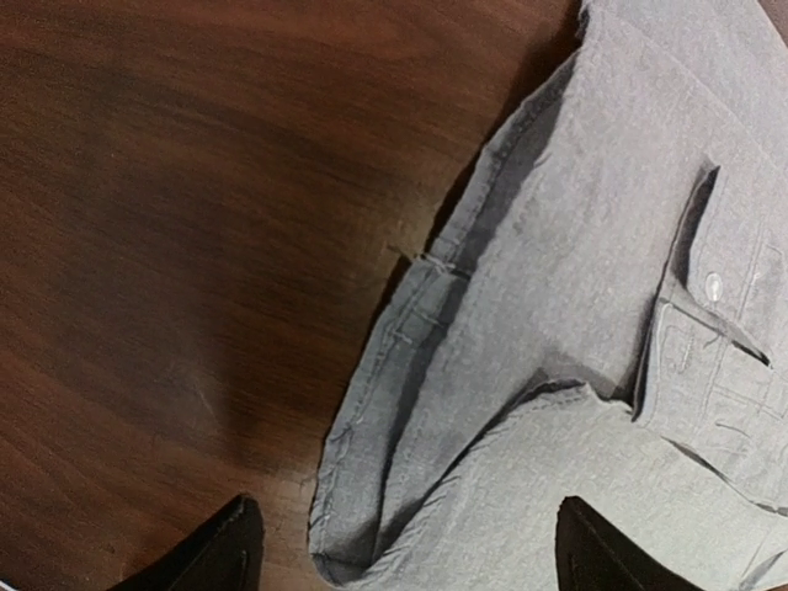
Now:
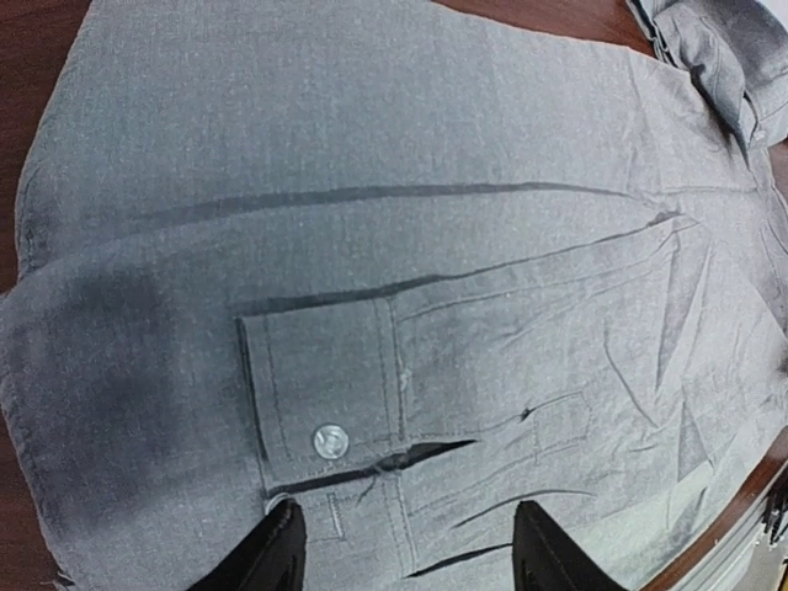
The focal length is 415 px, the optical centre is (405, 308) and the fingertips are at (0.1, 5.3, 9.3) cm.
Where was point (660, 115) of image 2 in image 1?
out of view
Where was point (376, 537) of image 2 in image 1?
[696, 387]
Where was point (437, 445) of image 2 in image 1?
[744, 342]
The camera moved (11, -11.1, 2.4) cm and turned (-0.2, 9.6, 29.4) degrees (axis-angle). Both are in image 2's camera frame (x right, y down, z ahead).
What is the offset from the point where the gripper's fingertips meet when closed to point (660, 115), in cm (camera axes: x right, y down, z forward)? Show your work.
Match in image 1: out of view, so can't triangulate
Depth by eye ≈ 21.0 cm
Right of the camera ≈ 16.3 cm
Down from the camera ≈ -12.3 cm
From the fingertips = (right, down, depth) − fingertips = (16.3, -12.3, 21.0) − (0.1, 5.3, 9.3) = (16.2, -17.6, 11.7) cm
Would the fingertips close on that exact spot? no
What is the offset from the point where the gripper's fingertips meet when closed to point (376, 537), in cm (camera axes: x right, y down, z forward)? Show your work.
Match in image 1: (696, 387)
Lens distortion: too large to triangulate
Depth by eye ≈ 14.0 cm
Right of the camera ≈ -1.1 cm
Down from the camera ≈ 8.6 cm
From the fingertips = (right, down, depth) − fingertips = (-1.1, 8.6, 14.0) − (0.1, 5.3, 9.3) = (-1.2, 3.3, 4.7) cm
Would the fingertips close on that exact spot? no
